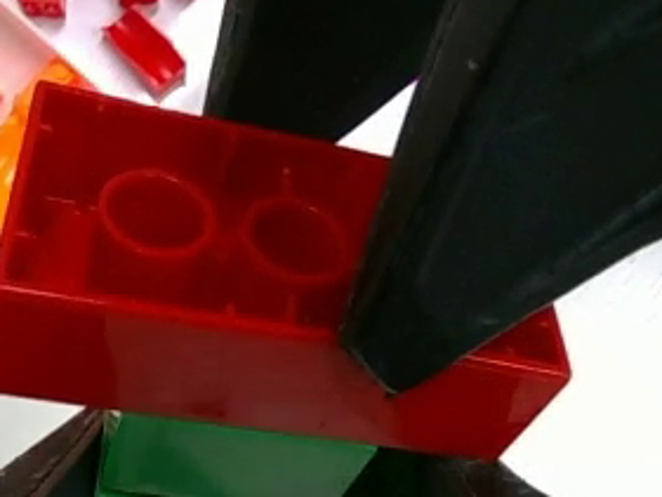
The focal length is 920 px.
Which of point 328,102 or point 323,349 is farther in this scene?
point 328,102

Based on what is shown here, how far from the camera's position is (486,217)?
8.3 cm

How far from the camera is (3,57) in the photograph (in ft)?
1.142

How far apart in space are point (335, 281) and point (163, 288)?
19 millimetres

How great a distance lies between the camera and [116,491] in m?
0.122

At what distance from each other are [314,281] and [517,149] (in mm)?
30

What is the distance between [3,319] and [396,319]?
0.040 metres

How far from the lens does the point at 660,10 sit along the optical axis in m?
0.077

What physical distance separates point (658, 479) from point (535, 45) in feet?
1.150

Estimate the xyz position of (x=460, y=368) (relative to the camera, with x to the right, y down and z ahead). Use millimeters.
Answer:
(14, 13, 102)

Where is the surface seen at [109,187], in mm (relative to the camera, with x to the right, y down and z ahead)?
(-23, -6, 97)

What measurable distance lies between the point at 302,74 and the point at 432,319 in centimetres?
4.2

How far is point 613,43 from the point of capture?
77mm

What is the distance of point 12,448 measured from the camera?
0.341m

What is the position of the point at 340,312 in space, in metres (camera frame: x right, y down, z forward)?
(0.001, 0.007, 0.099)

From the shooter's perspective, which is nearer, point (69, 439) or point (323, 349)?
point (323, 349)

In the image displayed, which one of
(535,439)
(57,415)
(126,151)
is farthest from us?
(535,439)

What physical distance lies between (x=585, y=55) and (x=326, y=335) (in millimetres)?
39

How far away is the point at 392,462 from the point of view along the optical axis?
13.4 centimetres

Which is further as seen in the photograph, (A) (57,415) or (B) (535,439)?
(B) (535,439)

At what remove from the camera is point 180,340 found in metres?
0.096

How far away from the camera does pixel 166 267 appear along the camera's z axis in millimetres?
96

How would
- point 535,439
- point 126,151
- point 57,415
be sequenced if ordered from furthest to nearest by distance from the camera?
point 535,439, point 57,415, point 126,151
